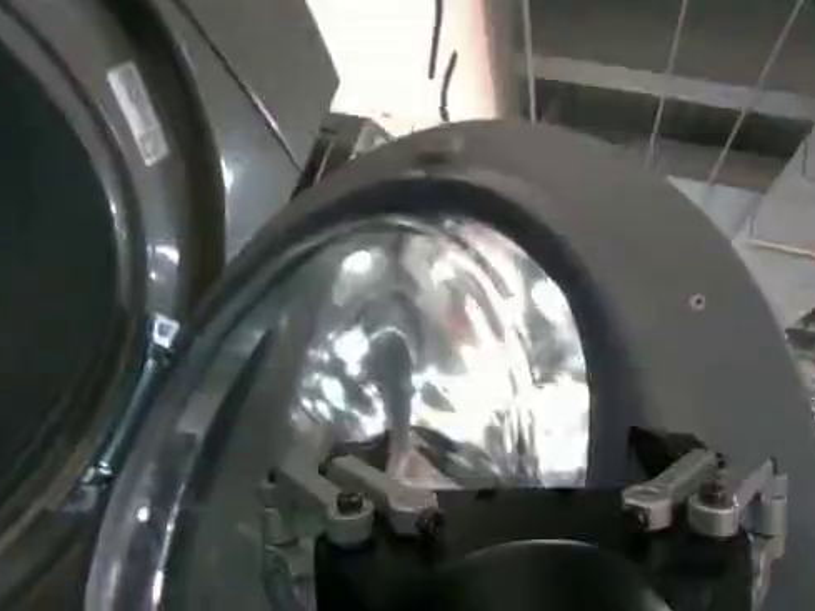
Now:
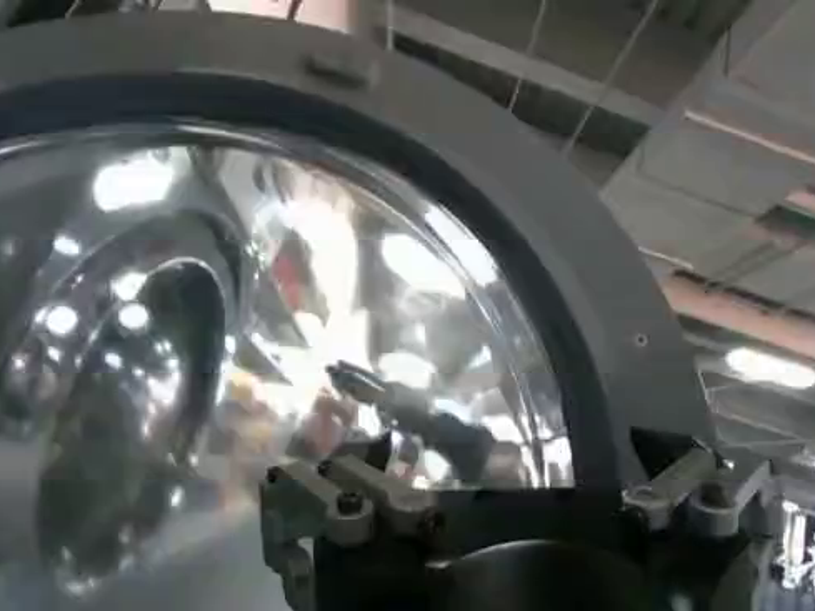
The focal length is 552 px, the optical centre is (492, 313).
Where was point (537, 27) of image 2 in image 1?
[675, 46]
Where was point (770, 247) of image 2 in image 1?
out of view
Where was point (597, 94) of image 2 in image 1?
[748, 99]
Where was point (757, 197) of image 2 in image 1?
out of view
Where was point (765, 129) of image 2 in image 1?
out of view
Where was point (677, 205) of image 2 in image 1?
out of view
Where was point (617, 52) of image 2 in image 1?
[767, 52]
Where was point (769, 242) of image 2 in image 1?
out of view
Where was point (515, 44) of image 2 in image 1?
[655, 66]
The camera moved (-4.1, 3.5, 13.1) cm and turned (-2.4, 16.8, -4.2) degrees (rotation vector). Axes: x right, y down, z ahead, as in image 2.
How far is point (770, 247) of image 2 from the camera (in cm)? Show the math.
Match in image 1: out of view, so can't triangulate
Estimated depth ~ 613.7 cm
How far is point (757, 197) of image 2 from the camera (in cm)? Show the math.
Match in image 1: out of view, so can't triangulate
Estimated depth ~ 429.0 cm
